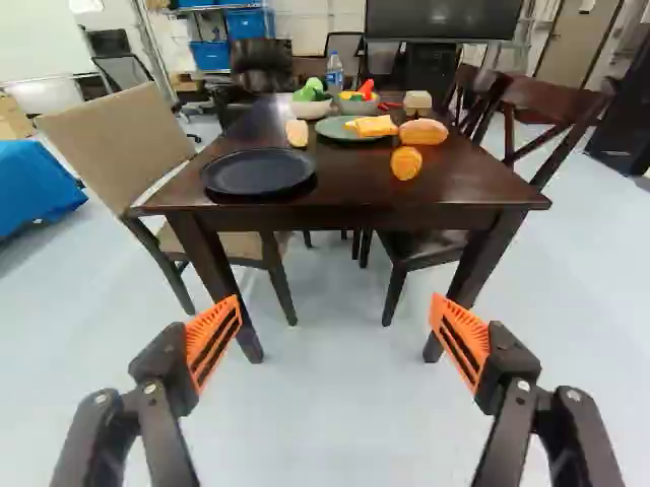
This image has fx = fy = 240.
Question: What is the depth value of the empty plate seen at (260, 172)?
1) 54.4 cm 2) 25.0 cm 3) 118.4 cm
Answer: 1) 54.4 cm

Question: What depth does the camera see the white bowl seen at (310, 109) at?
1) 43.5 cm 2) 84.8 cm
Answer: 2) 84.8 cm

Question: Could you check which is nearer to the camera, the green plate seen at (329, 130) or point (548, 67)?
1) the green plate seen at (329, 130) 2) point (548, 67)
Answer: 1) the green plate seen at (329, 130)

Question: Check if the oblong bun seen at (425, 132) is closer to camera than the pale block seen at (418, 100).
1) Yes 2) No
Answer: 1) Yes

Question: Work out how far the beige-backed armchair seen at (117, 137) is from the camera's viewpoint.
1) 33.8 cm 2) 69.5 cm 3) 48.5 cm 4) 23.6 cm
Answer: 2) 69.5 cm

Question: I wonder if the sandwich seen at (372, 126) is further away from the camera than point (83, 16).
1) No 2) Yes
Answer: 1) No

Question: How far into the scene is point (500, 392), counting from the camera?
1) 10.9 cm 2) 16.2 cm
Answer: 1) 10.9 cm

